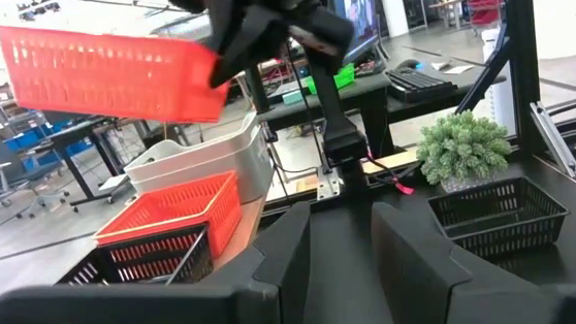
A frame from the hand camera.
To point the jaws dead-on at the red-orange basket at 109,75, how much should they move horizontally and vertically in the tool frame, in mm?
left: 167 millimetres / up: 27 millimetres
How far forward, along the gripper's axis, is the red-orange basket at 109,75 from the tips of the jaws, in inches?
6.6 inches
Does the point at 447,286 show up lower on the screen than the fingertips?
yes
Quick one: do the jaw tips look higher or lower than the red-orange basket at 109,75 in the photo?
lower
